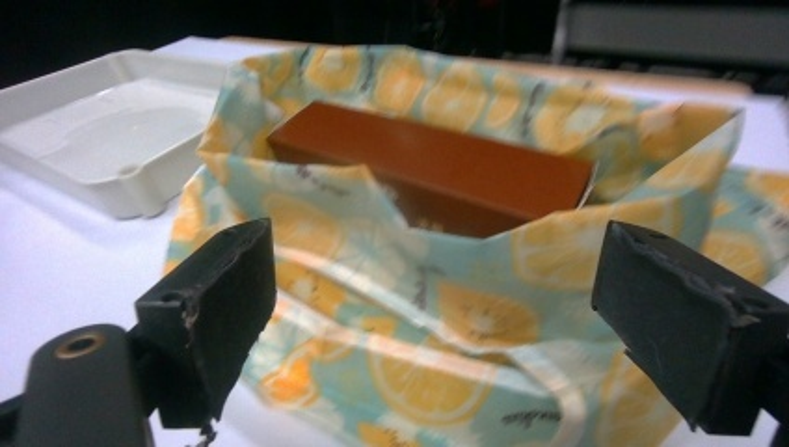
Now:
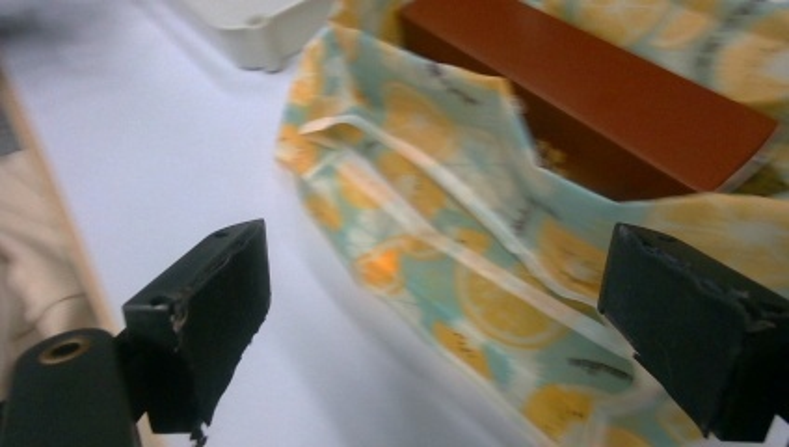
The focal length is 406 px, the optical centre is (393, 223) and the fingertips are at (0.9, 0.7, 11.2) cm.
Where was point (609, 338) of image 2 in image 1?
[529, 381]
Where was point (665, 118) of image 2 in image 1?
[510, 175]
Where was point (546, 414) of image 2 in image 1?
out of view
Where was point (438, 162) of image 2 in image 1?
[330, 260]
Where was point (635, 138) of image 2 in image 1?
[492, 195]
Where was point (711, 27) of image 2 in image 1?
[522, 105]
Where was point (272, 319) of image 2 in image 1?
out of view
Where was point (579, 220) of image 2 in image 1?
[460, 269]
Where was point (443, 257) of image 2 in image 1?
[354, 351]
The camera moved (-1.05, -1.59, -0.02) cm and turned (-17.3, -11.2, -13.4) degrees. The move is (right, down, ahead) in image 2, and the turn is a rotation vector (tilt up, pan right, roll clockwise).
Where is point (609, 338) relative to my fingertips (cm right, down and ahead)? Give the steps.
In image 1: (529, 381)
Lens distortion: small
Corrected for the turn = (529, 381) rotated by (17.3, 11.2, 13.4) degrees = (581, 294)
Disparity in y = 294 - 338 = -44 px
Pixels from centre = 294 - 223 = 71 px
Depth = (focal length · move down - pixels from centre · move ahead) / disparity = (406 · (-1.59) - 71 · (-0.02)) / (-44) = (-645.54 - (-1.42)) / (-44) = -644.12 / (-44) = 14.6 cm
Right of the camera = (x - centre x) · depth / focal length = (609 - 393) · 14.6 / 406 = 7.8 cm
Down from the camera = (y - centre y) · depth / focal length = (338 - 223) · 14.6 / 406 = 4.1 cm
Offset = (right, down, depth) - fingertips = (7.8, 4.1, 14.6) - (0.9, 0.7, 11.2) = (6.9, 3.4, 3.4) cm
Between the fingers? no
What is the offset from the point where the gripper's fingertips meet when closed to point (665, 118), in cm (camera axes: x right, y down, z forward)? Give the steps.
In image 1: (510, 175)
Lens distortion: small
Corrected for the turn = (510, 175) rotated by (17.3, 11.2, 13.4) degrees = (641, 77)
Disparity in y = 77 - 118 = -41 px
Pixels from centre = 77 - 223 = -146 px
Depth = (focal length · move down - pixels from centre · move ahead) / disparity = (406 · (-1.59) - (-146) · (-0.02)) / (-41) = (-645.54 - 2.92) / (-41) = -648.46 / (-41) = 15.8 cm
Right of the camera = (x - centre x) · depth / focal length = (665 - 393) · 15.8 / 406 = 10.6 cm
Down from the camera = (y - centre y) · depth / focal length = (118 - 223) · 15.8 / 406 = -4.1 cm
Offset = (right, down, depth) - fingertips = (10.6, -4.1, 15.8) - (0.9, 0.7, 11.2) = (9.7, -4.8, 4.6) cm
Between the fingers? no
